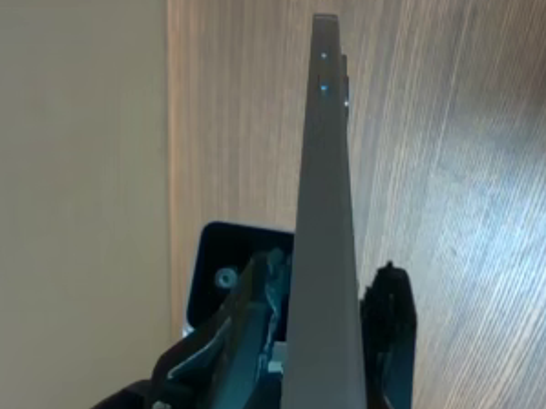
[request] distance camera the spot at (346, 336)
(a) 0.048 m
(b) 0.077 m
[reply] b
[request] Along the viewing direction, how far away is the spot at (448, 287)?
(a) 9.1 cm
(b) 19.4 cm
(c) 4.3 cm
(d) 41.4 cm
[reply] d
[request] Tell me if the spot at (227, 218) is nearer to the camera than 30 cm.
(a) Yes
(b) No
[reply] b
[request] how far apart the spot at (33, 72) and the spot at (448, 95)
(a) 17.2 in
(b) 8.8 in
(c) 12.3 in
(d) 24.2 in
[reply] c
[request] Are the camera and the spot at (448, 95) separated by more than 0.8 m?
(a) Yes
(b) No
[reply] b
